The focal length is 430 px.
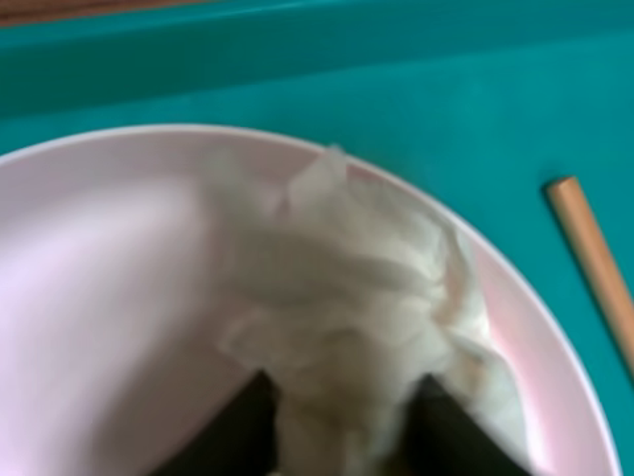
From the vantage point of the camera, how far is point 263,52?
4.31 inches

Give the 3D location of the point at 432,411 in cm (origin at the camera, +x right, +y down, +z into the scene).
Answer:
(2.0, 3.0, 7.3)

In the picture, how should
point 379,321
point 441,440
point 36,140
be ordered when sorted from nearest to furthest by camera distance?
1. point 441,440
2. point 379,321
3. point 36,140

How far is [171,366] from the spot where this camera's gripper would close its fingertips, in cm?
4.3

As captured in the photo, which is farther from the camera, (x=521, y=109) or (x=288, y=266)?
(x=521, y=109)

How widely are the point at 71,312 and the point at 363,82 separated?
0.309ft

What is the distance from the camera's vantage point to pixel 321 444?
0.080 meters

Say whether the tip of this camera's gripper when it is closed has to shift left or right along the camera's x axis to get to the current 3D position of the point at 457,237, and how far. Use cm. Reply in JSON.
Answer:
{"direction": "right", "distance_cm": 2.7}

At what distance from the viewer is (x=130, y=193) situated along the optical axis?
0.103m

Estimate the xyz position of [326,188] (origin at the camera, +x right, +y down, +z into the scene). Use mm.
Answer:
(2, -11, 97)

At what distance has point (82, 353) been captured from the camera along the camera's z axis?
10.8cm

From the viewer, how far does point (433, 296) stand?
92mm

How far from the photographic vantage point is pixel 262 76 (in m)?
0.113

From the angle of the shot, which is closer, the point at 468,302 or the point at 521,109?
the point at 468,302

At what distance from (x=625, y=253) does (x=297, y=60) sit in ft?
0.352

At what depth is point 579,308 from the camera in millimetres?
116

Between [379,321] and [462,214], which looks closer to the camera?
[379,321]

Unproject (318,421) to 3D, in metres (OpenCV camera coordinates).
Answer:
(0.001, 0.034, 0.081)

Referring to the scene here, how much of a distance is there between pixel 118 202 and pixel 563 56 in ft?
0.416

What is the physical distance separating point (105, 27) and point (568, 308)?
14.0 cm

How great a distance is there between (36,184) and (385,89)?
8.7cm

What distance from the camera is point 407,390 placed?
3.13 inches

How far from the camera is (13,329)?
0.108 metres

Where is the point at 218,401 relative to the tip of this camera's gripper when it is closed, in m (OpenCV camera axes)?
(-0.030, 0.006, 0.011)

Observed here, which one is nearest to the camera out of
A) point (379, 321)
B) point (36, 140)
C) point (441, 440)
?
point (441, 440)

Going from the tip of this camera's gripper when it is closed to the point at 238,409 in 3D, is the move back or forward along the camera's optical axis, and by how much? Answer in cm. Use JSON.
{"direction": "back", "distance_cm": 2.1}

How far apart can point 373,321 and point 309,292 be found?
0.050 feet
